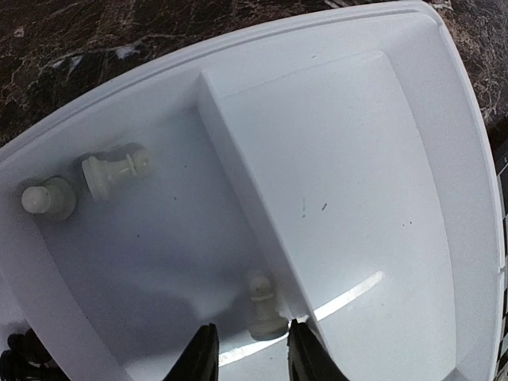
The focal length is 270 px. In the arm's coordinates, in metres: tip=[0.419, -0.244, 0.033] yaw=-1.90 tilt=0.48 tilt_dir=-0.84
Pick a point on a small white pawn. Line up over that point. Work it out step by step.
Small white pawn: at (268, 325)
Spot straight below the gripper: (251, 331)
Error right in the image ~ 0.005 m
Error up in the image ~ 0.004 m
Image right, in the arm's axes = (cos(yaw), sin(yaw)) = (cos(-1.90), sin(-1.90)) = (-0.323, -0.946)
Image up, in the arm's axes = (-sin(yaw), cos(yaw)) = (0.946, -0.323)
Move = error right * image right + error up * image up = 0.005 * (-0.323, -0.946) + 0.004 * (0.946, -0.323) = (0.002, -0.006) m
New position = tip + move = (0.419, -0.244) + (0.002, -0.006) = (0.421, -0.250) m
Length of the move = sqrt(0.002**2 + (-0.006)**2) = 0.006 m
Lined up already (within 0.02 m)? 0.006 < 0.02, so yes
